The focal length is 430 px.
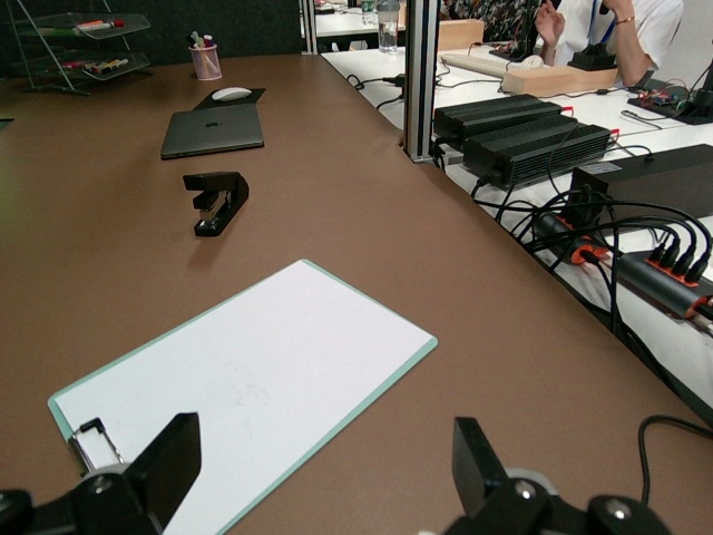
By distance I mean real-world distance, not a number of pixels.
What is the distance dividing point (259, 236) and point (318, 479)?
0.377m

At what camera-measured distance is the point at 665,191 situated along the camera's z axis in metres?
0.592

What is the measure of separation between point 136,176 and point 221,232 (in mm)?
312

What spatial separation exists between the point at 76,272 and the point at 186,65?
1.423 meters

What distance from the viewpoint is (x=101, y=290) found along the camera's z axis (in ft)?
1.738

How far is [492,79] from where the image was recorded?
1.353 metres

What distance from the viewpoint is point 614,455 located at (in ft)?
1.095

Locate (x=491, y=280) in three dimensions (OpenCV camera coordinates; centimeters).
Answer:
(16.0, 1.3, 51.9)

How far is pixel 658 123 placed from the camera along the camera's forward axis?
965mm

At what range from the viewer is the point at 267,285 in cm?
52.3

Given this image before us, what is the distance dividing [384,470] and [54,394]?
1.038ft

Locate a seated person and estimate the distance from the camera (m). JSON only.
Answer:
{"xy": [607, 27], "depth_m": 1.313}

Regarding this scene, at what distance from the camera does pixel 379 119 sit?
103.2 cm

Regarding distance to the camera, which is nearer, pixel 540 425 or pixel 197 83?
pixel 540 425

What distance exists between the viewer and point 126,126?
42.19 inches

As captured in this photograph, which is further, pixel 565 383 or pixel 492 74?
pixel 492 74

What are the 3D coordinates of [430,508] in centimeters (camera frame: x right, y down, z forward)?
(5.1, 17.1, 30.6)

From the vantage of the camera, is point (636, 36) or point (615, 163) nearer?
point (615, 163)
